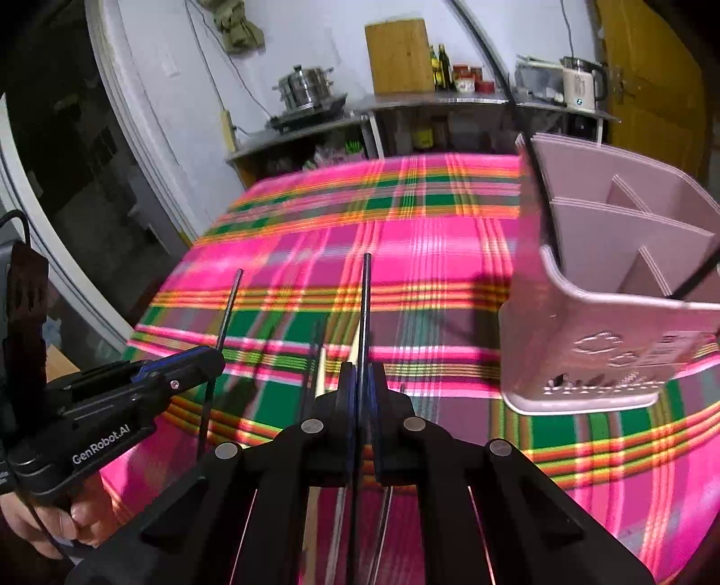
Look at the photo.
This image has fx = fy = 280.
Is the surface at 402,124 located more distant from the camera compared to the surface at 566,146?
yes
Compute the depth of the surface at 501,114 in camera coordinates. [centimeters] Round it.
Seen from the camera, the surface at 501,114 lies at a depth of 103 cm.
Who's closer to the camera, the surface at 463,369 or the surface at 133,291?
Of the surface at 463,369 and the surface at 133,291, the camera is closer to the surface at 463,369.
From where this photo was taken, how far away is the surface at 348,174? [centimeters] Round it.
From the viewpoint of this photo, the surface at 348,174 is 47 cm away.
